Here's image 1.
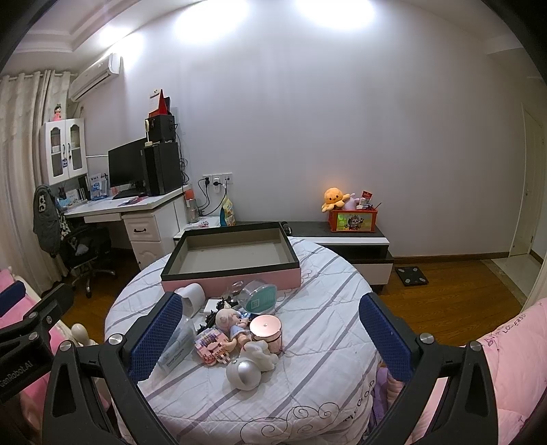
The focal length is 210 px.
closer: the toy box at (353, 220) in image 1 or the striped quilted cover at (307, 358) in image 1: The striped quilted cover.
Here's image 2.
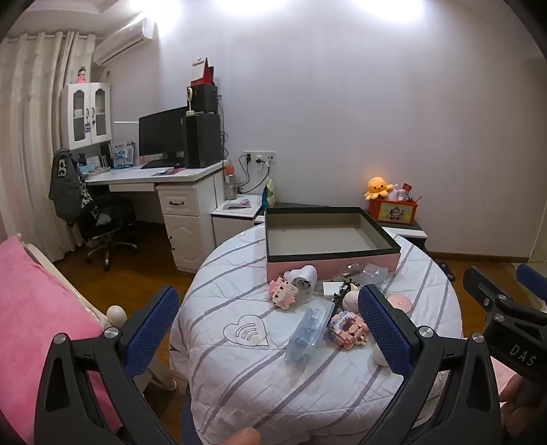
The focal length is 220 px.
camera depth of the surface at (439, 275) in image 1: 142 centimeters.
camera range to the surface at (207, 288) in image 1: 39 centimeters.
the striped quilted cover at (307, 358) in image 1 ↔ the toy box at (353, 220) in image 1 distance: 125 centimeters.
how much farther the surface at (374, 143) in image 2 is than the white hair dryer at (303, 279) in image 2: 102 centimeters.
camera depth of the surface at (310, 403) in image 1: 20 centimeters.
